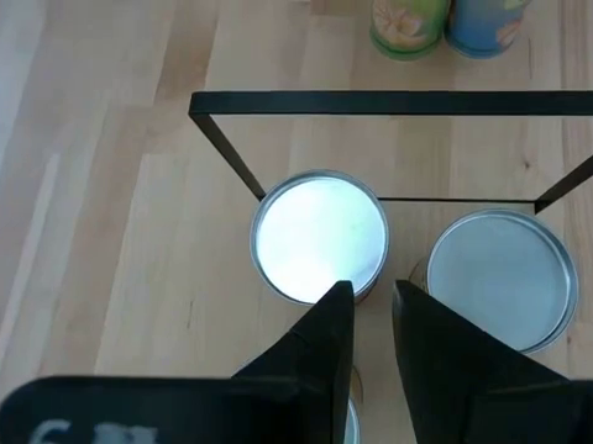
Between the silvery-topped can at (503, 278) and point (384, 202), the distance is 16.5 cm.
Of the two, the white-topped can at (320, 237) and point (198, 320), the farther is point (198, 320).
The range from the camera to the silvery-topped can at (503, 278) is 17.8 cm.
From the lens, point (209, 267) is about 35.0 cm away.
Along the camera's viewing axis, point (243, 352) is 32.7 cm out.
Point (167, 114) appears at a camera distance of 39.5 cm.
